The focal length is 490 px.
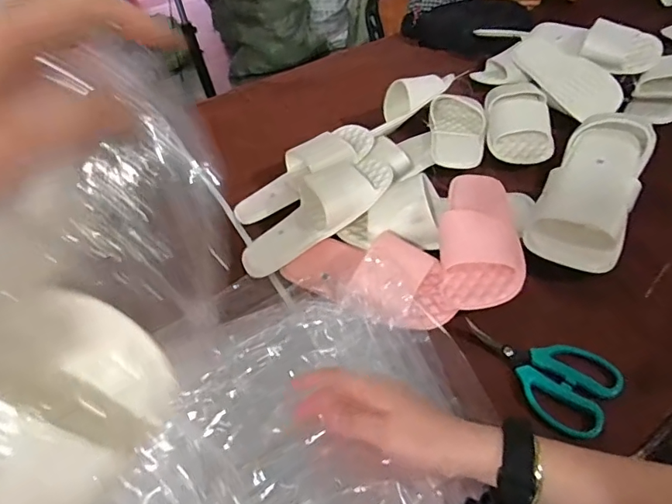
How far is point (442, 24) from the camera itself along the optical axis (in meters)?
1.067

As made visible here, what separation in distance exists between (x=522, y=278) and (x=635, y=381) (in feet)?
0.484

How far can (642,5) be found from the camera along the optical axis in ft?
3.530

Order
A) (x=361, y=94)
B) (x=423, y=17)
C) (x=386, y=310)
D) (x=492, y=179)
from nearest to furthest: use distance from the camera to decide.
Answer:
(x=386, y=310) < (x=492, y=179) < (x=361, y=94) < (x=423, y=17)

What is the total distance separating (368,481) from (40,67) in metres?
0.360

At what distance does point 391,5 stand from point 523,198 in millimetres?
1721

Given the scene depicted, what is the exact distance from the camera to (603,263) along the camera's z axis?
53.3cm

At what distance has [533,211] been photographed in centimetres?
63.6

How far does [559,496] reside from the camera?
362 mm

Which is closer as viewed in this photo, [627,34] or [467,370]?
[467,370]

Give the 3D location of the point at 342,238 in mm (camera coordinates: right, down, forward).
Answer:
(11, -20, 659)

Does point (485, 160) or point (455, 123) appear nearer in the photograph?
point (485, 160)

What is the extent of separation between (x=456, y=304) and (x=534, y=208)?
0.198 meters

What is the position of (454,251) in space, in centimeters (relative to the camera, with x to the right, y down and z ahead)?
(14.1, -0.2, 57.4)

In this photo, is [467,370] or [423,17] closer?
[467,370]

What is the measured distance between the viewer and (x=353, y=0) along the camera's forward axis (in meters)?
2.302

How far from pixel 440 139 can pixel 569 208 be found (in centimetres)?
24.9

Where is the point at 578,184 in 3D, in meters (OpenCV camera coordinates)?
(0.311, -0.087, 0.602)

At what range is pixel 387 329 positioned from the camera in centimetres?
53.4

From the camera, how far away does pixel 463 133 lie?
779 mm

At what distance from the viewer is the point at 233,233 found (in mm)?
723

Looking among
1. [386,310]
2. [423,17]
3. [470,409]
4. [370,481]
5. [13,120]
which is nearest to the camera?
[13,120]

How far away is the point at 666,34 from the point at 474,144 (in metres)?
0.618
